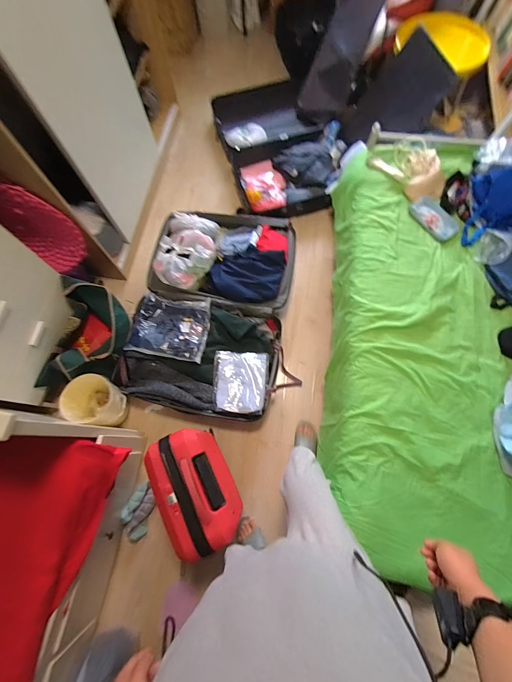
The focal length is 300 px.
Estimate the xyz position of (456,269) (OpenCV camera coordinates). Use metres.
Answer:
(0.852, -0.302, 1.252)

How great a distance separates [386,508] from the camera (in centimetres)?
95.8

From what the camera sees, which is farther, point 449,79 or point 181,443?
point 449,79

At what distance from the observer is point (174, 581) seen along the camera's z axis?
4.349 ft

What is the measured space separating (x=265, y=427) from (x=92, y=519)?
800 millimetres

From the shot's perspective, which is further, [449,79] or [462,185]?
[449,79]

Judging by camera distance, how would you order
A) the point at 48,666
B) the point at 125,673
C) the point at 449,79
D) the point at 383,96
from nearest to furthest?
1. the point at 125,673
2. the point at 48,666
3. the point at 449,79
4. the point at 383,96

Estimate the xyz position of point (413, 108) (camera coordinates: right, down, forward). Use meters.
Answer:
(0.857, -1.260, 1.602)

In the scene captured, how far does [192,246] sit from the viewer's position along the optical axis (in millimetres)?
1567

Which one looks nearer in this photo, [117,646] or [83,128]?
[117,646]

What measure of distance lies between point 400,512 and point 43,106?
184.0 cm

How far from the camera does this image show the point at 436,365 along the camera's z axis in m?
1.12

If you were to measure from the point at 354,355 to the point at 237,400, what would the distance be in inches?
22.46

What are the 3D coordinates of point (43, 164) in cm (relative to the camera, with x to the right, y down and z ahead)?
(-87.1, -72.2, 120.9)

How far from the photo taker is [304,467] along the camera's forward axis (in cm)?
80.5

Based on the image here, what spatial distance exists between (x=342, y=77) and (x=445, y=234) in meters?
1.39

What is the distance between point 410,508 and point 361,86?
2.67 meters

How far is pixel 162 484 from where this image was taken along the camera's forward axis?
0.96 metres

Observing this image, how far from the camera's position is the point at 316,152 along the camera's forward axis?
6.178 feet

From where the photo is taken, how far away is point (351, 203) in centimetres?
146.2

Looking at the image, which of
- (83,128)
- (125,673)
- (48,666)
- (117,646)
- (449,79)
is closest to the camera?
(125,673)

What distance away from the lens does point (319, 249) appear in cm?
181.1

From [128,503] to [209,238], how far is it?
4.499ft
